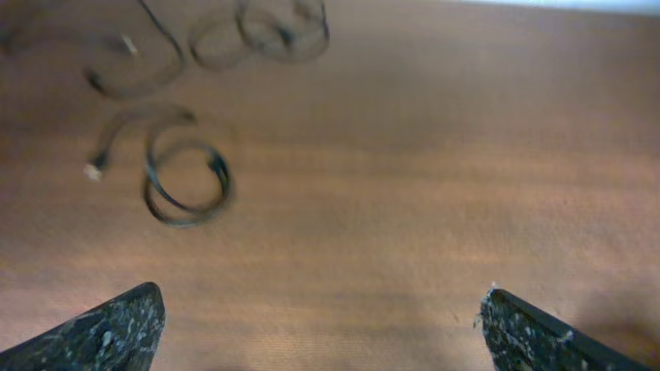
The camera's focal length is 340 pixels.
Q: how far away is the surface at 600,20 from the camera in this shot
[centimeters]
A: 73.4cm
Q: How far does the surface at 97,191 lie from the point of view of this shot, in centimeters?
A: 42.1cm
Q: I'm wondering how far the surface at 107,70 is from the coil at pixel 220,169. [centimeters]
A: 26.9cm
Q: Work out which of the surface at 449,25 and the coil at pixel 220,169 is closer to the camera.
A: The coil at pixel 220,169
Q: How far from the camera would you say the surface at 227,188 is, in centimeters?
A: 44.2cm
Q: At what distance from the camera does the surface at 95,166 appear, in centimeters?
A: 43.8cm
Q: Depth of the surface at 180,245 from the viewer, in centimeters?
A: 39.7cm
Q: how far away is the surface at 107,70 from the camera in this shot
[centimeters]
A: 52.5cm
